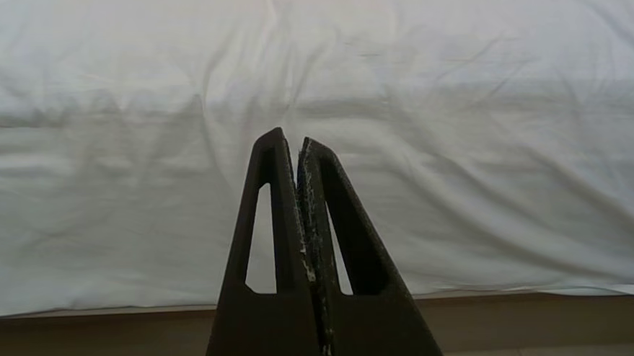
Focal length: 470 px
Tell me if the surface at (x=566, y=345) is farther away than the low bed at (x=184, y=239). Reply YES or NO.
YES.
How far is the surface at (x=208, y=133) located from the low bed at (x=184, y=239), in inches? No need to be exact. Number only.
4
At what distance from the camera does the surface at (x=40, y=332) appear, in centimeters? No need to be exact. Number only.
74
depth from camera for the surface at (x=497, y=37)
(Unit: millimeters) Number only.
378
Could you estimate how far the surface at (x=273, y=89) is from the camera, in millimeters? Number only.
350
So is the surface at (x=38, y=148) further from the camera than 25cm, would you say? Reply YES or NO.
YES.
